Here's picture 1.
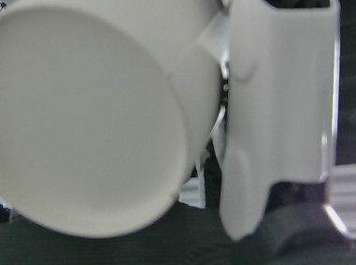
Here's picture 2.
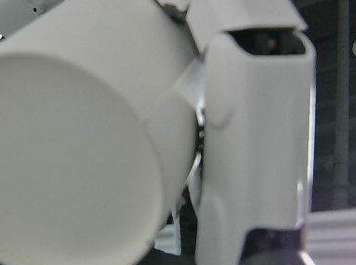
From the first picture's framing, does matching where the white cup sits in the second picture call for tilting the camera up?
Yes
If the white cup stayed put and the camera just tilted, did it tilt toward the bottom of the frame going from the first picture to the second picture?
No
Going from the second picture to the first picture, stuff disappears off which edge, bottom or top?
Top
